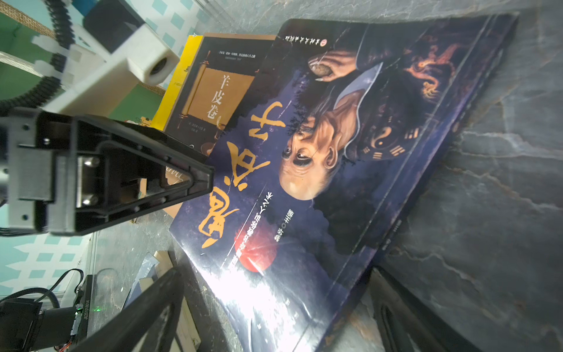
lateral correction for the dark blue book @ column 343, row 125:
right
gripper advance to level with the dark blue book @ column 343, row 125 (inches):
2.2
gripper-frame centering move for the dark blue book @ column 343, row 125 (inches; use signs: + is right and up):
1.5, 2.2
